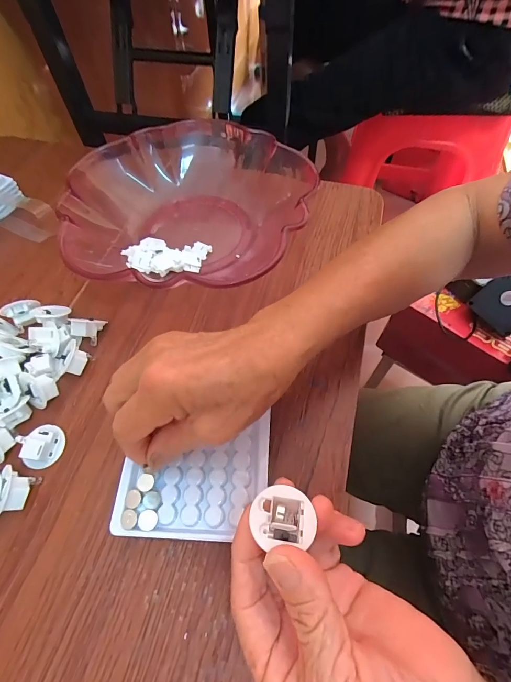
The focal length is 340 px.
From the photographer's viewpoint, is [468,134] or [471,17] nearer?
[471,17]

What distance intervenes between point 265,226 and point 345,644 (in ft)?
1.134

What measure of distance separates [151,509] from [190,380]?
102 millimetres

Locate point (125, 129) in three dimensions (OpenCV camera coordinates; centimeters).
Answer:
(-23.3, -38.0, 61.3)

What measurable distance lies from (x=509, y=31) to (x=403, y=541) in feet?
2.437

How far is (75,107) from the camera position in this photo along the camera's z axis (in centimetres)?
59.6

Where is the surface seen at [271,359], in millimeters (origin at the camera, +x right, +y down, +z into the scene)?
(9, 10, 191)

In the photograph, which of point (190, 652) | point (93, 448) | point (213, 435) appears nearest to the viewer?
point (213, 435)

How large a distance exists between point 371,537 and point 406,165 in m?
1.092

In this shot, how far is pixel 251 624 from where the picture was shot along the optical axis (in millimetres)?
158

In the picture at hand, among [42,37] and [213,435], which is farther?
[42,37]

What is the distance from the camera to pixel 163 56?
1.751ft

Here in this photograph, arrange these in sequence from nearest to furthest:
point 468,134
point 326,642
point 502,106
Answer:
point 326,642, point 502,106, point 468,134

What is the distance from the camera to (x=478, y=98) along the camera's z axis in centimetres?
60.5

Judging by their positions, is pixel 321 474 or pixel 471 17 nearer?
pixel 321 474

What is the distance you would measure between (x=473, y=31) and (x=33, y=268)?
28.20 inches

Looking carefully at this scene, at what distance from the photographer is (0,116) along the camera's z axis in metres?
0.597

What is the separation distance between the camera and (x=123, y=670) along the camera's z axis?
203mm

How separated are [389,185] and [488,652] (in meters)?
1.268

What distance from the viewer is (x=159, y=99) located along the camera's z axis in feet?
4.956

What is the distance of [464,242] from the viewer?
0.253 meters

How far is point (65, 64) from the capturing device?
53.8cm

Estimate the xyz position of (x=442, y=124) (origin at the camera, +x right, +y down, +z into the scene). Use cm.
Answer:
(36.4, -42.0, 66.4)
